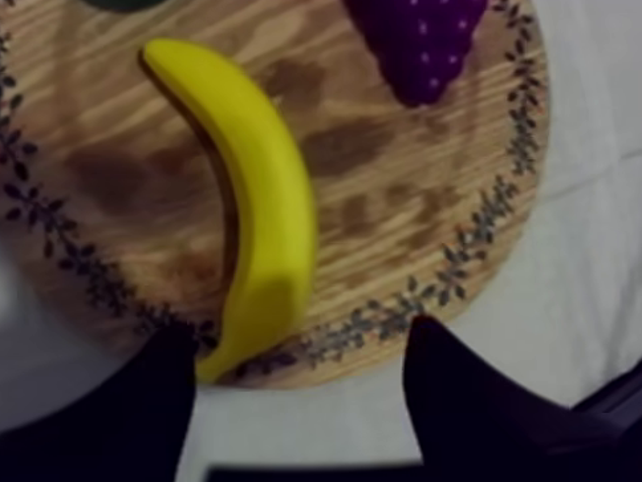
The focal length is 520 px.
- Where in the image can you see the banana?
- x=265, y=201
- Is there a round wooden board in view? (yes/no)
- Yes.
